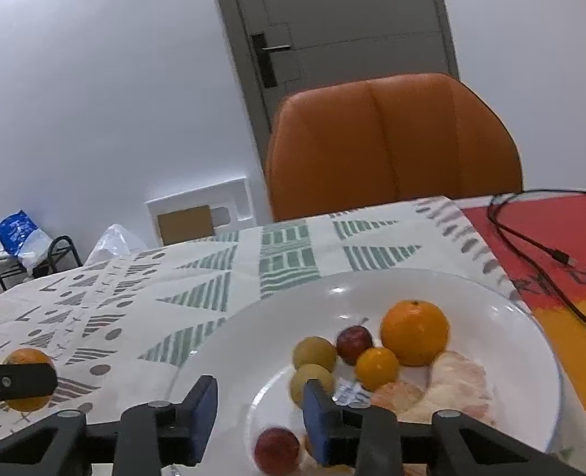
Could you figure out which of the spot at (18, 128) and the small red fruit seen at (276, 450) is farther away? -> spot at (18, 128)
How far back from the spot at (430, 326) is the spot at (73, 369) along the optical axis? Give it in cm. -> 7.9
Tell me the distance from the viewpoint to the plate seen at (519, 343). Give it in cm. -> 19.4
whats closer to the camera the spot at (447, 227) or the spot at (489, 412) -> spot at (489, 412)
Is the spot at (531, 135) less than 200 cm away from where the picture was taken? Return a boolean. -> True
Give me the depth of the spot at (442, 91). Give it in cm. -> 73.4
